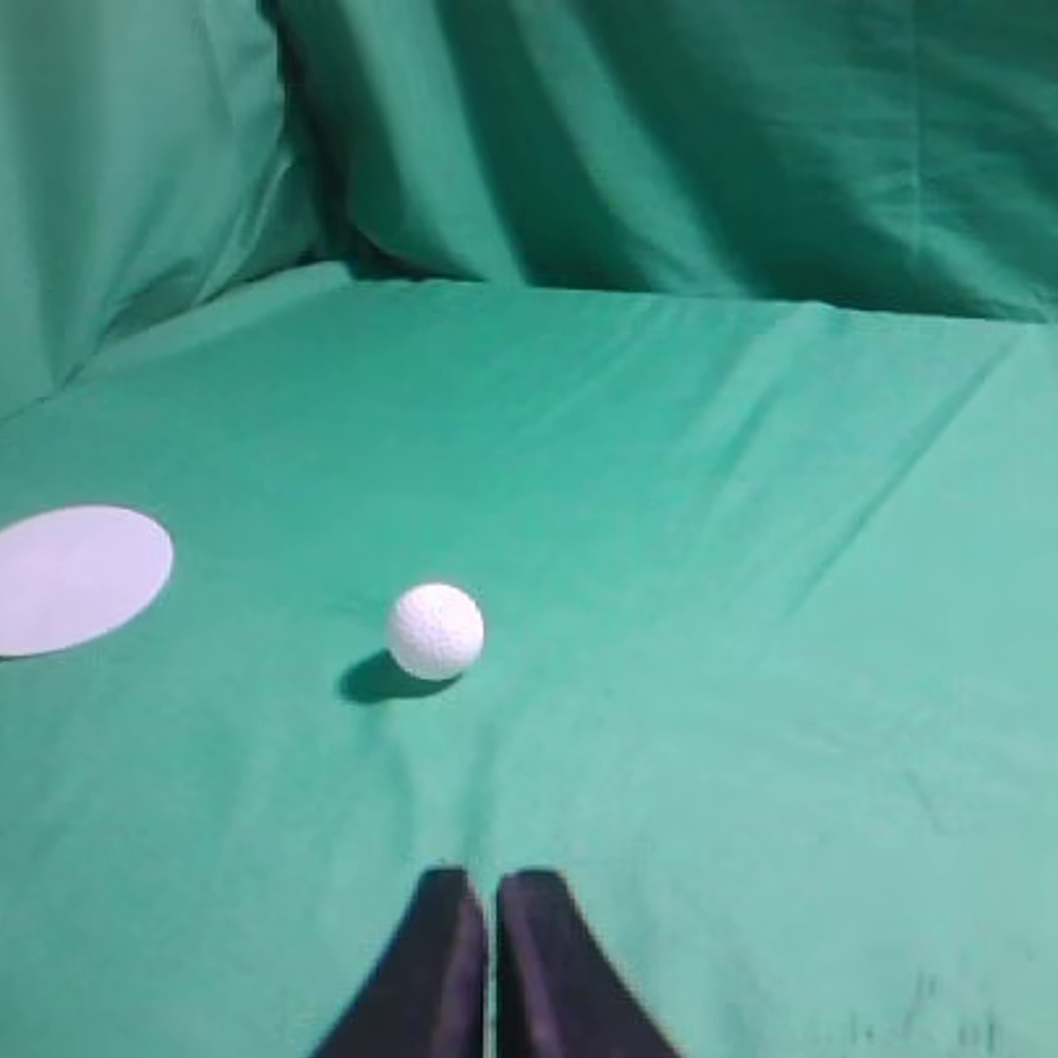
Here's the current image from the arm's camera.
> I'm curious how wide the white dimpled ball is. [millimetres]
40 mm
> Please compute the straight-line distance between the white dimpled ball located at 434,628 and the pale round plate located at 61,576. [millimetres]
255 mm
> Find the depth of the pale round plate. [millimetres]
674 mm
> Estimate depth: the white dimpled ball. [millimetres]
520 mm
